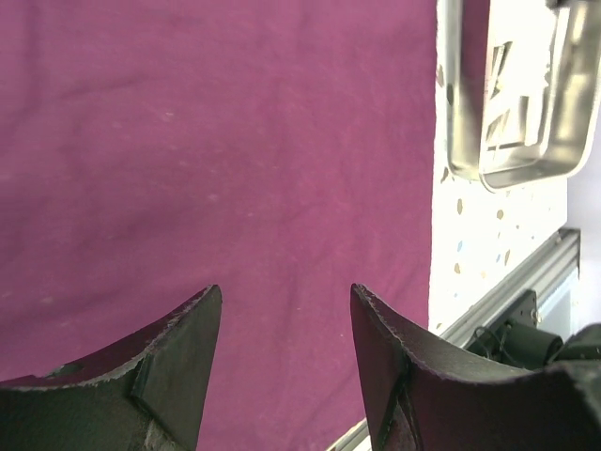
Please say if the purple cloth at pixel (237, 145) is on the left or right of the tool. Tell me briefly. Left!
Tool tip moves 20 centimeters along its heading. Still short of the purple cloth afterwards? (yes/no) No
